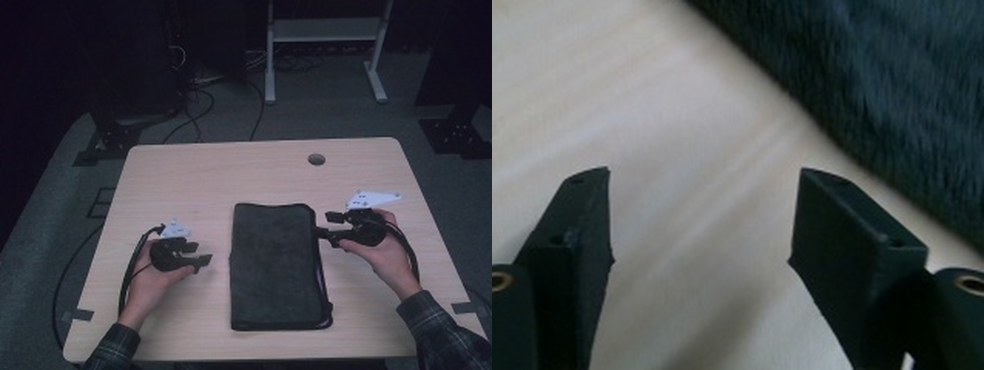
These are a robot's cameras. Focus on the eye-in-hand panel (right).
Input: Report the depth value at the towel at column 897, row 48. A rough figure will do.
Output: 16 centimeters
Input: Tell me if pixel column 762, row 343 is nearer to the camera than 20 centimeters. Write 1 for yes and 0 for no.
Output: 1
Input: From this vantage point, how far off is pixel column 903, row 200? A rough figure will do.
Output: 15 centimeters
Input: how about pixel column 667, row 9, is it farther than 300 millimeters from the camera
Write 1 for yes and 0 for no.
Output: 0
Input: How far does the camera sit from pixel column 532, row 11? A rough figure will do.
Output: 15 centimeters
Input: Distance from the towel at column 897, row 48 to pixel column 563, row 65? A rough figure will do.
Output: 11 centimeters
